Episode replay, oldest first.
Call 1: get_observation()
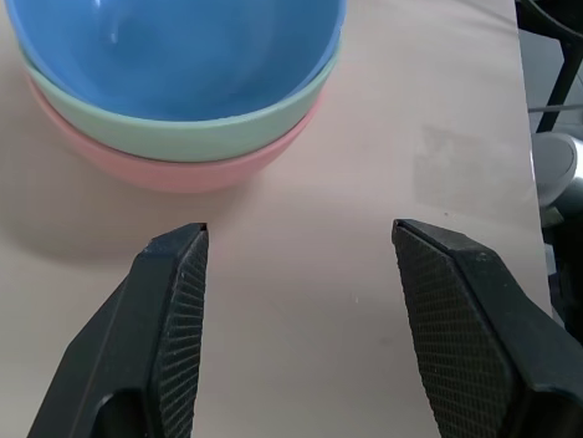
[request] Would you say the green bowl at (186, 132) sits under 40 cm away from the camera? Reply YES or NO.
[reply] YES
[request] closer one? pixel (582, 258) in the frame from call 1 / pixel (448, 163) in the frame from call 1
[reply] pixel (448, 163) in the frame from call 1
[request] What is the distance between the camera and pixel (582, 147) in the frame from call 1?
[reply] approximately 42.7 cm
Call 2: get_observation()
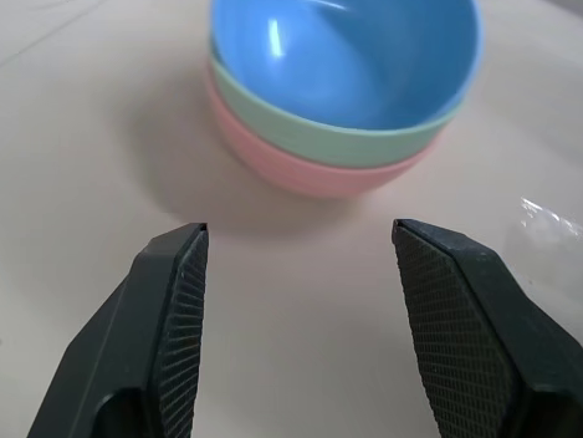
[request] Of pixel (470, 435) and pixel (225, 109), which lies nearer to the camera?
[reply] pixel (470, 435)
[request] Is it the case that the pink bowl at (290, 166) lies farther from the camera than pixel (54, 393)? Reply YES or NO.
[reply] YES
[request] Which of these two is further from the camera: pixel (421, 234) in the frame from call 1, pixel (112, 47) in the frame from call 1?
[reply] pixel (112, 47) in the frame from call 1
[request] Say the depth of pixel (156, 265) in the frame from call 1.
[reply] approximately 7.4 cm
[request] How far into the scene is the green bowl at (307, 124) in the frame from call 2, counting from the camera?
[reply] approximately 20.3 cm
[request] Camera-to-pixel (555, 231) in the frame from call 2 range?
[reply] approximately 32.1 cm
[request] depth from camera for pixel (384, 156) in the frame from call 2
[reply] approximately 22.3 cm
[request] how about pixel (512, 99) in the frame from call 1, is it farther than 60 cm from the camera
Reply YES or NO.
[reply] NO
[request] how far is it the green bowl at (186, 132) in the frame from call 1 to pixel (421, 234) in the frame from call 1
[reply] approximately 9.9 cm
